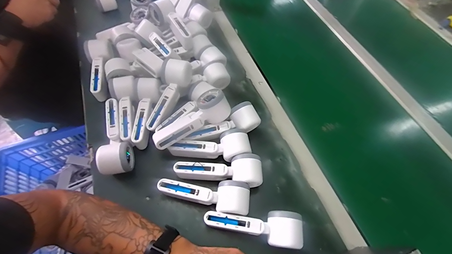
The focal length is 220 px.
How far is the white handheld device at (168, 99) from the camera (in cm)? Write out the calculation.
Endpoints: (173, 58), (153, 131)
Actual span: about 16.4 cm
Span in the image = sqrt((173 - 153)^2 + (131 - 58)^2) = 76 px
Depth = focal length * actual span / span in the image = 220 * 16.4 / 76 = 47.5 cm
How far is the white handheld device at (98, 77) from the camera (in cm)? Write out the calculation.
Endpoints: (95, 39), (104, 101)
Actual span: about 15.2 cm
Span in the image = sqrt((104 - 95)^2 + (101 - 39)^2) = 63 px
Depth = focal length * actual span / span in the image = 220 * 15.2 / 63 = 53.1 cm
